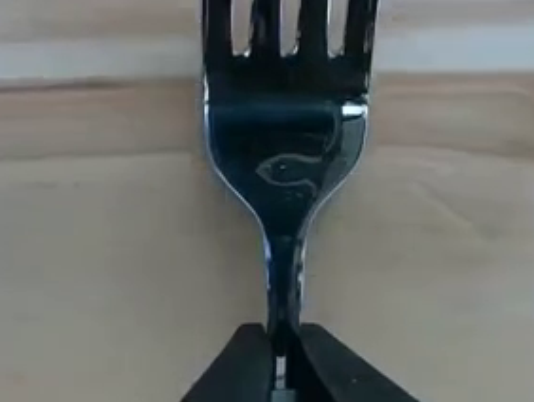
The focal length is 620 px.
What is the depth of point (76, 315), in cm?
11.6
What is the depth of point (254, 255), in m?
0.113
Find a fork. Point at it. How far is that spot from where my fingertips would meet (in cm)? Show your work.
Where the fingertips would meet: pixel (286, 355), depth: about 11.0 cm
Fork: pixel (286, 99), depth: about 9.5 cm
Ahead = object depth - fingertip depth = 9.5 - 11.0 = -1.5 cm
Right of the fingertips: about -0.1 cm
Down from the fingertips: about -4.2 cm
Straight-line distance = sqrt(ahead^2 + right^2 + down^2) = sqrt((-1.5)^2 + (-0.1)^2 + (-4.2)^2) = 4.5 cm
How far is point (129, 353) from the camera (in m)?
0.119
